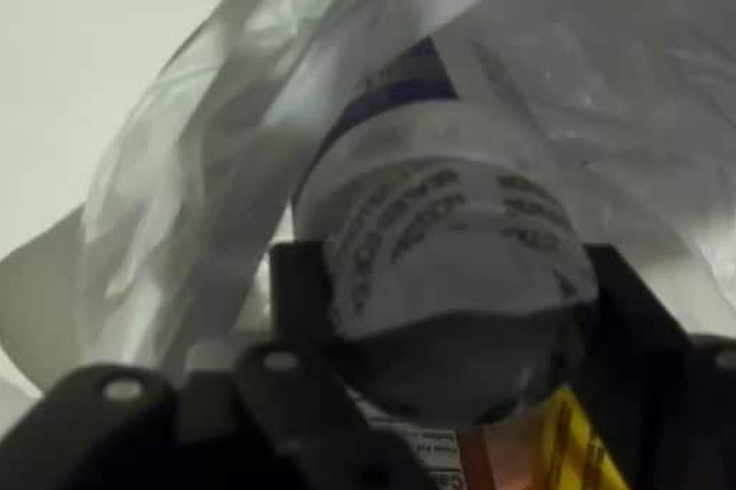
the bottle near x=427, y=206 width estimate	3.4 centimetres.
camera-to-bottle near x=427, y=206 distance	14.3 centimetres.
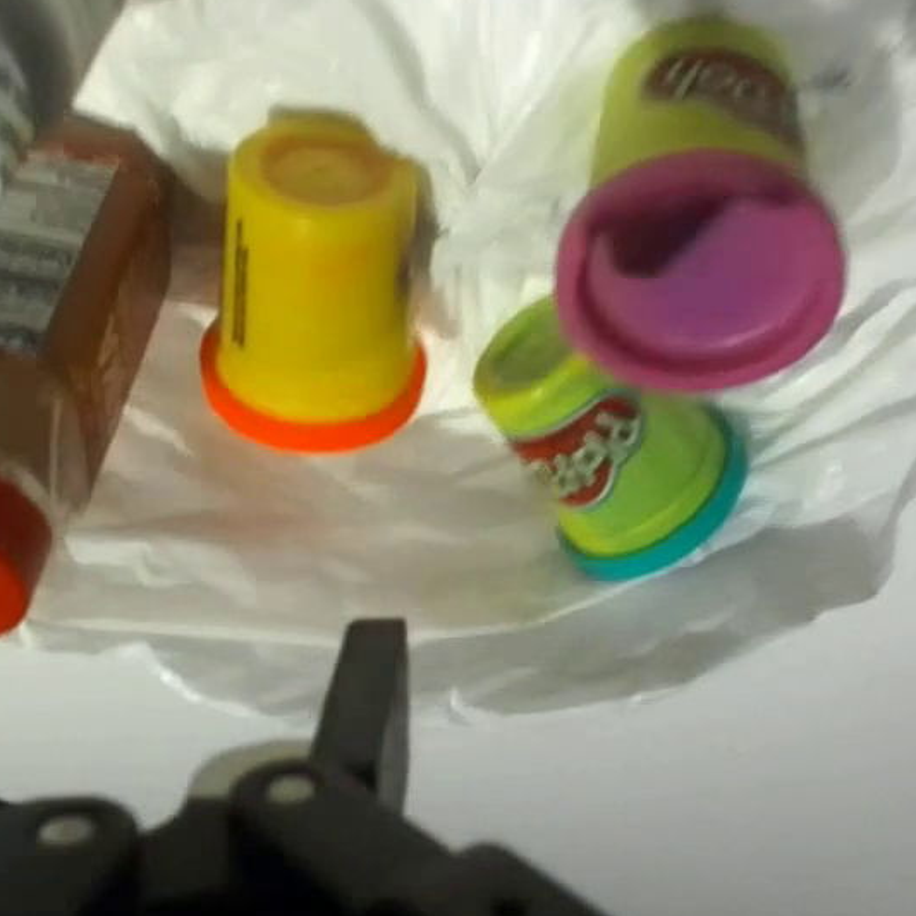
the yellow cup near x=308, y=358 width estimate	3.8 centimetres.
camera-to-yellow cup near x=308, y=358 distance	26.3 centimetres.
